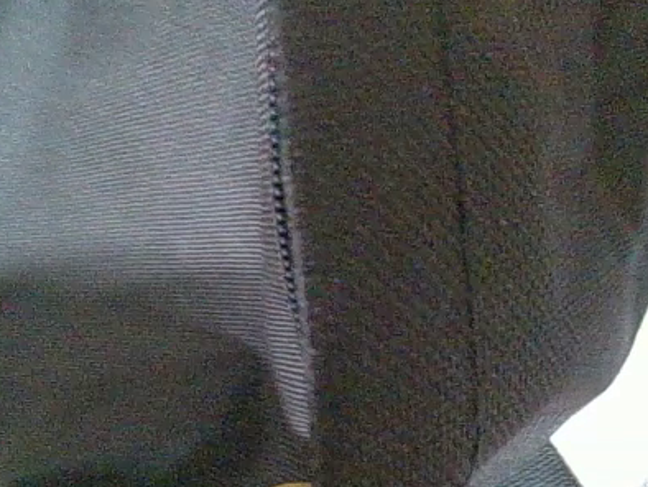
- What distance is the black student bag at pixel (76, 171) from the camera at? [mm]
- 169 millimeters.
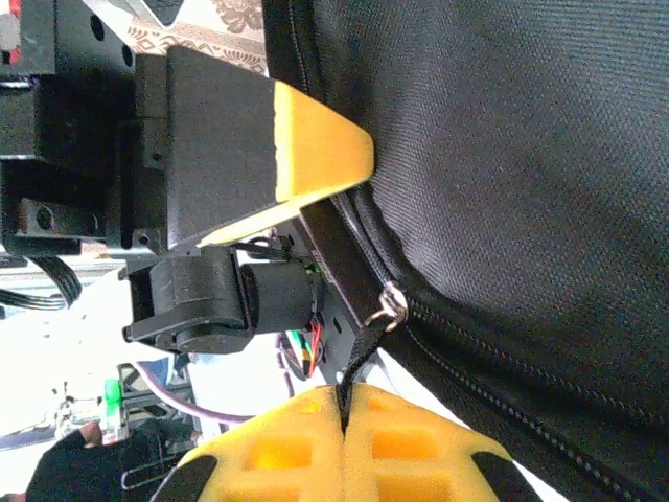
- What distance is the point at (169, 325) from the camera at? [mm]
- 276 millimeters.
